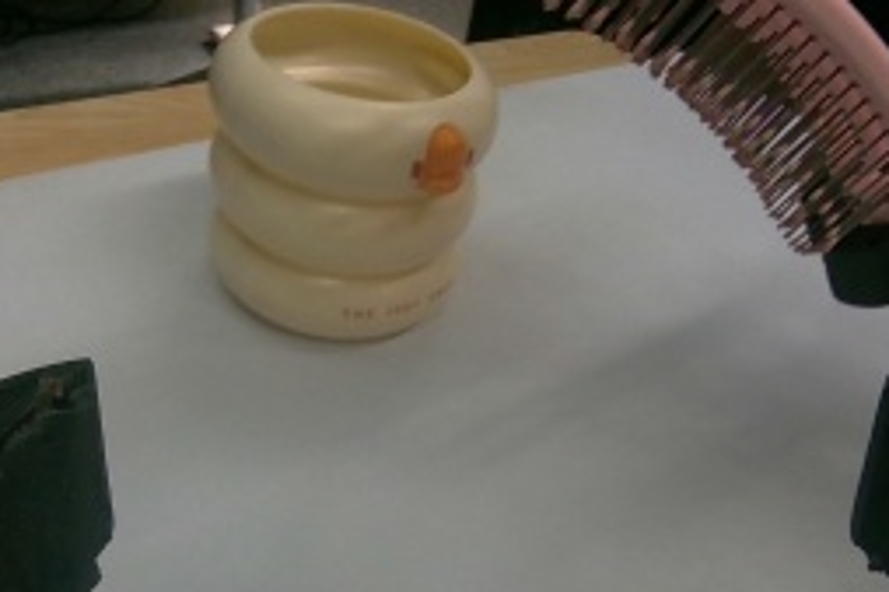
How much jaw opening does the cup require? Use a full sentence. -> A gripper closing on the cup needs an opening of about 94 mm.
